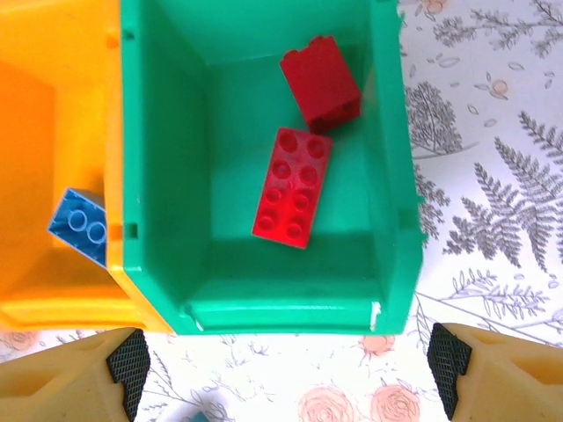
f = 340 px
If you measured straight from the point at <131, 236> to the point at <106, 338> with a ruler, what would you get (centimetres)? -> 7.0 cm
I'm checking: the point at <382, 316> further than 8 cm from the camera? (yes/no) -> yes
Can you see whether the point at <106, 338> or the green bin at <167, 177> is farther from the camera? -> the green bin at <167, 177>
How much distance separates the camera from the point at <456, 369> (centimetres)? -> 8.1 cm
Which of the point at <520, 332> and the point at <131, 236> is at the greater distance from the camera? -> the point at <520, 332>
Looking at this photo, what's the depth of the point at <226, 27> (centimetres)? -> 19.0 cm
